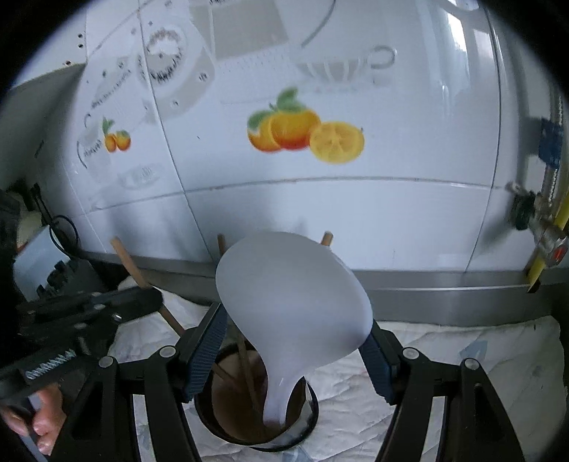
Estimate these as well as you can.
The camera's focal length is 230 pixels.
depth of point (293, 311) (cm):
9.3
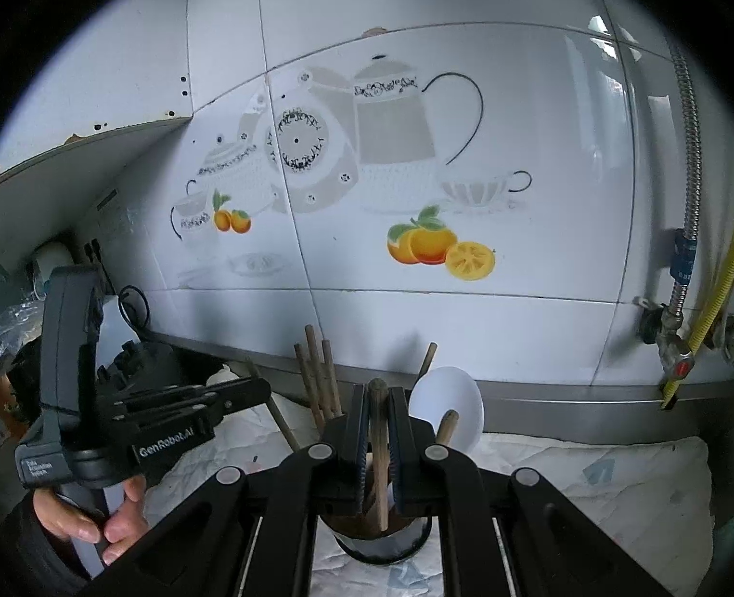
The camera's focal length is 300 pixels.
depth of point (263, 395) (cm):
19.3
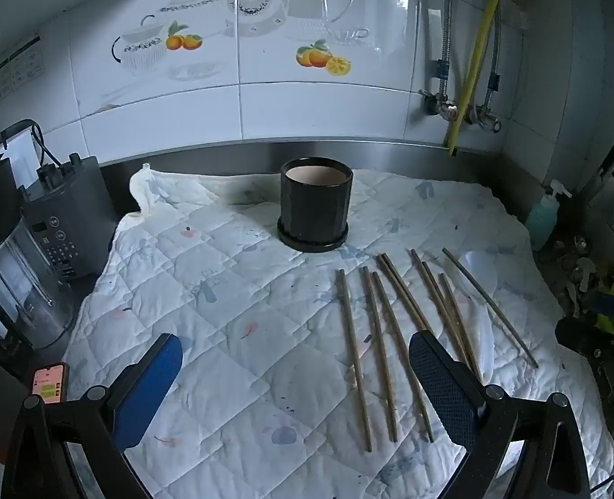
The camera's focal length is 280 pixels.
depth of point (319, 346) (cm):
29.0
